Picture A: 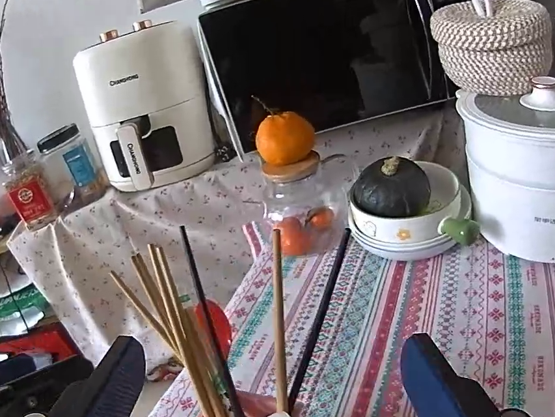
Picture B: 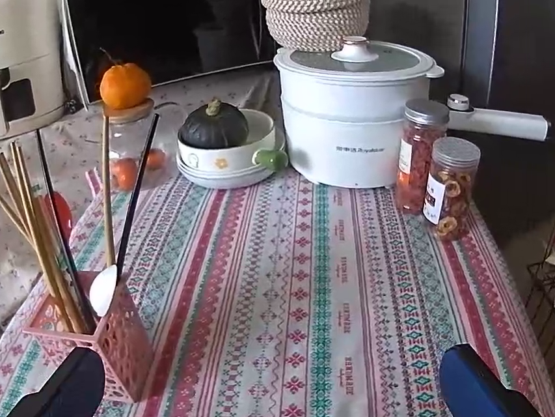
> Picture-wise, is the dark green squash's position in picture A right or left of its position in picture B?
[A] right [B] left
A
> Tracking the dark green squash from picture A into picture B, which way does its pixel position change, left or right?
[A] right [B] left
B
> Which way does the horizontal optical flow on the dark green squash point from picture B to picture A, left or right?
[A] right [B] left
A
